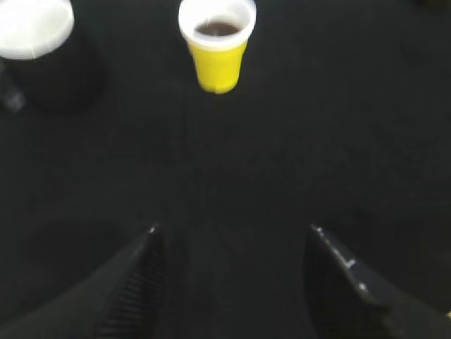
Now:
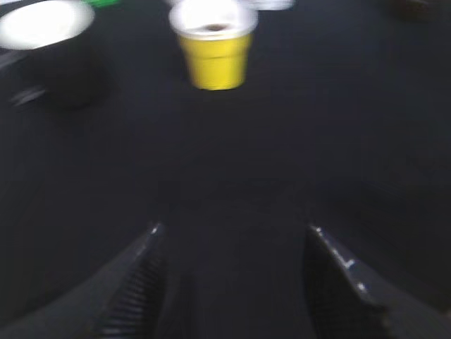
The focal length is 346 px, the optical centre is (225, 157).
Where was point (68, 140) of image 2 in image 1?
[56, 163]
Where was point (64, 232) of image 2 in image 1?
[59, 266]
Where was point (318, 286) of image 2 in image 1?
on the gripper
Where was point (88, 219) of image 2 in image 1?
[82, 252]
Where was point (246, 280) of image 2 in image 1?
[239, 314]
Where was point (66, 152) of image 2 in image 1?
[55, 177]
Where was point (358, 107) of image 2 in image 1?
[352, 120]
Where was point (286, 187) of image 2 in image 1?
[278, 213]
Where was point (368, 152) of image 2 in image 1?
[360, 172]
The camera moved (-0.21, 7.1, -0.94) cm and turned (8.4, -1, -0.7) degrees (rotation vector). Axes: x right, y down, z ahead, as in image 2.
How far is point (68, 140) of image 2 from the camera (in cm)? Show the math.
Match in image 1: (56, 163)
Lens distortion: small
With the camera's turn undone = (56, 163) rotated by (-8.4, 1, 0.7) degrees = (61, 212)
Shift in y = 212 − 140 = 72 px
Pixels from centre = 212 − 157 = 55 px
Depth = (focal length × move down − pixels from centre × move ahead) ÷ shift = (346 × 7.1 − 55 × (-0.94)) ÷ 72 = (2456.6 − (-51.7)) ÷ 72 = 2508.3 ÷ 72 = 34.8 cm
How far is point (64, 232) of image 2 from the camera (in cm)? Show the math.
Match in image 1: (59, 266)
Lens distortion: small
With the camera's turn undone = (59, 266) rotated by (-8.4, 1, 0.7) degrees = (55, 322)
Shift in y = 322 − 232 = 90 px
Pixels from centre = 322 − 157 = 165 px
Depth = (focal length × move down − pixels from centre × move ahead) ÷ shift = (346 × 7.1 − 165 × (-0.94)) ÷ 90 = (2456.6 − (-155.1)) ÷ 90 = 2611.7 ÷ 90 = 29.0 cm
